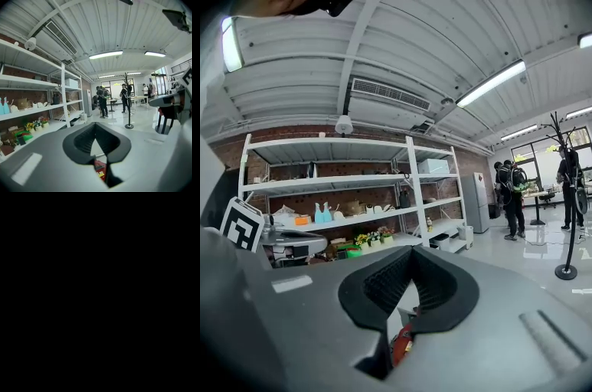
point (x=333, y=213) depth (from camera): 1.15 meters.
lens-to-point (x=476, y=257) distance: 1.43 meters.
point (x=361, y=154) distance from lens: 1.53 meters.
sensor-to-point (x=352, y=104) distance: 1.33 meters.
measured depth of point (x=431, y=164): 1.60 meters.
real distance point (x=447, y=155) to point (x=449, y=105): 1.01 meters.
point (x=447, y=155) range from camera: 1.82 meters.
